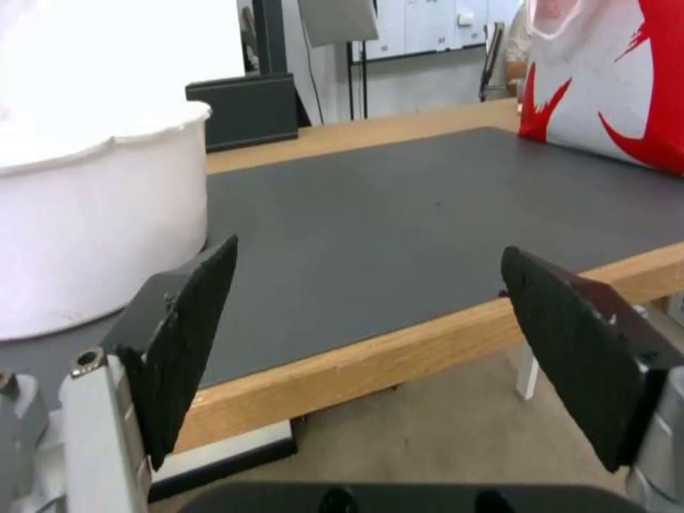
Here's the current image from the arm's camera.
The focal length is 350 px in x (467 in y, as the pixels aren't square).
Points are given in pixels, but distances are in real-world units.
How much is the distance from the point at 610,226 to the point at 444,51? 3089 mm
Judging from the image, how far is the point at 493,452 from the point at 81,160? 1162 mm
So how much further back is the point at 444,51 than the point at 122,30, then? 2331 mm
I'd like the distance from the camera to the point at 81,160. 206 mm
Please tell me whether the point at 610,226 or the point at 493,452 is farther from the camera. The point at 493,452
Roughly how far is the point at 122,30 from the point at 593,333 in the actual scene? 851 mm
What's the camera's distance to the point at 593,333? 84 mm
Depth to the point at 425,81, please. 3193 mm
